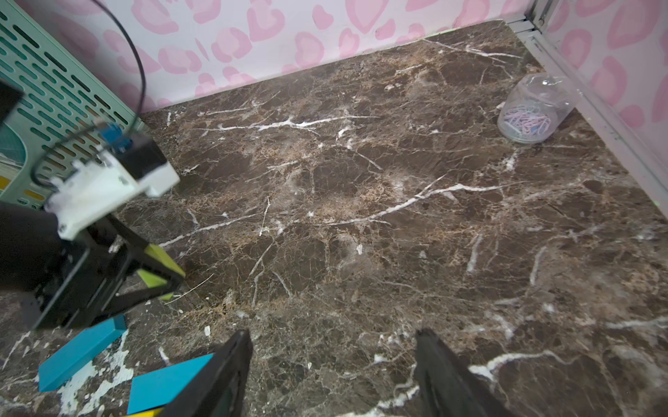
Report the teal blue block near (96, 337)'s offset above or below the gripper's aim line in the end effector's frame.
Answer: 15.5 centimetres down.
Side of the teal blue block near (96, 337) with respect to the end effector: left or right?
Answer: Left.
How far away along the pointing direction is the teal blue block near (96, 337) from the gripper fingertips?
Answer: 11.3 centimetres.
